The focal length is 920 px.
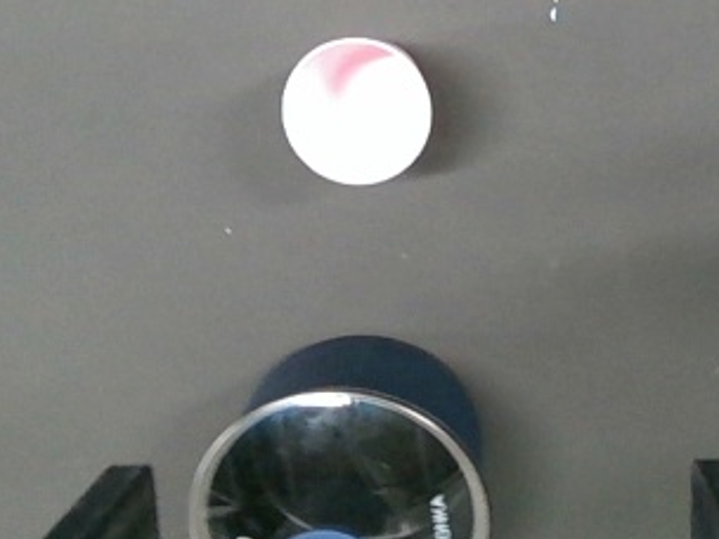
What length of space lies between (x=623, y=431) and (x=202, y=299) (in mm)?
286

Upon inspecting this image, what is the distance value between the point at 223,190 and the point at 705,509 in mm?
468

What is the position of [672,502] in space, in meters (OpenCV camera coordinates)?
(0.212, 0.157, 0.614)

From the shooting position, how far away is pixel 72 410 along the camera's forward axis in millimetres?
646

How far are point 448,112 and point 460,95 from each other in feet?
0.040

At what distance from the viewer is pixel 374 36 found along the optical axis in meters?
0.532

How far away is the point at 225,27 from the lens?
0.542 m

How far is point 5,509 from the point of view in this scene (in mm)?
680

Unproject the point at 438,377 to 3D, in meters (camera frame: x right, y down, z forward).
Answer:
(0.051, 0.066, 0.579)

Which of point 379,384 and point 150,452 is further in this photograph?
point 150,452

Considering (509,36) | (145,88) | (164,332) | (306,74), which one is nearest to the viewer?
(306,74)

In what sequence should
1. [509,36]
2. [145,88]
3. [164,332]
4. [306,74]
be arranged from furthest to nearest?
[164,332] → [145,88] → [509,36] → [306,74]

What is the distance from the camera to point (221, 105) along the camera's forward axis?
0.559 meters

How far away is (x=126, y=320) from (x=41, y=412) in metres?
0.092

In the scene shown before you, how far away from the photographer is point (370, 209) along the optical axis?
0.570 m

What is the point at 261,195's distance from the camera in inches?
22.68

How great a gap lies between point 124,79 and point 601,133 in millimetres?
288

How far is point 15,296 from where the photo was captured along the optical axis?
2.040ft

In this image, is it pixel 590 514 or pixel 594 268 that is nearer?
pixel 594 268

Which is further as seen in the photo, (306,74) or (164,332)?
(164,332)

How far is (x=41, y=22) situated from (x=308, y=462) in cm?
30.1

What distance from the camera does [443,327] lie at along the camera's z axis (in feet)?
1.939

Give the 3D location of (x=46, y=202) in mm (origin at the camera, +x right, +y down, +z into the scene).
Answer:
(-192, -44, 596)
